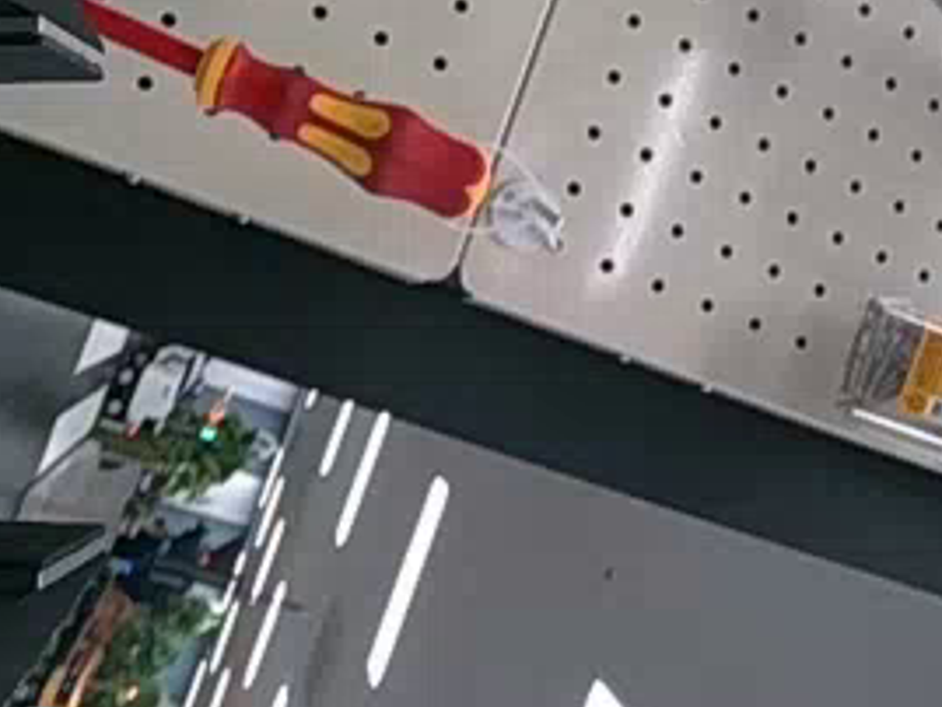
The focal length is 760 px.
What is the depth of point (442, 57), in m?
0.35
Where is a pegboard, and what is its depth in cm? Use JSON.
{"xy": [796, 166], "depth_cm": 38.9}
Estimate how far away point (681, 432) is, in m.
0.41
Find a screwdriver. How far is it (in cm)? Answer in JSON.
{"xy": [393, 152], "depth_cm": 24.4}
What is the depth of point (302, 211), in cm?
34.1
